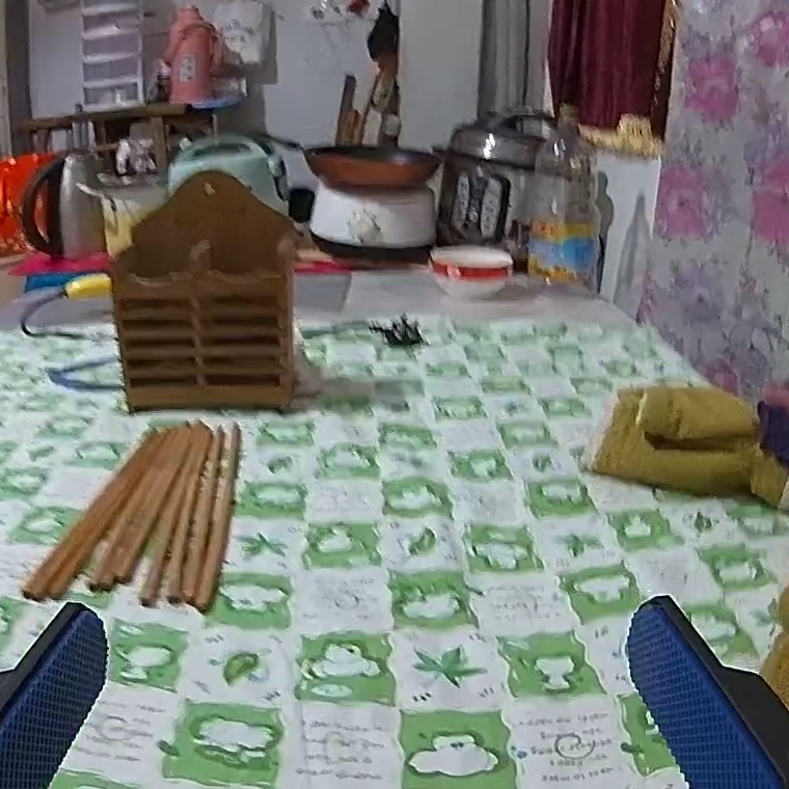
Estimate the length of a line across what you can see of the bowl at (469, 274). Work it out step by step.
Actual span ≈ 11.5 cm
Edge pixels: (432, 273), (511, 273)
Apparent span = 511 − 432 = 79 px
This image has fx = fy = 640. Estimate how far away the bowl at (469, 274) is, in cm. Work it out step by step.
Distance from the camera = focal length × actual span ÷ apparent span = 640 × 11.5 ÷ 79 = 93.2 cm
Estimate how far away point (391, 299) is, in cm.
92.1
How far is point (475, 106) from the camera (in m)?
2.264
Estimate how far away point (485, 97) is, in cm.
228.1
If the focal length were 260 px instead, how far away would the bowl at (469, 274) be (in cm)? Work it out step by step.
Distance from the camera = focal length × actual span ÷ apparent span = 260 × 11.5 ÷ 79 = 37.8 cm
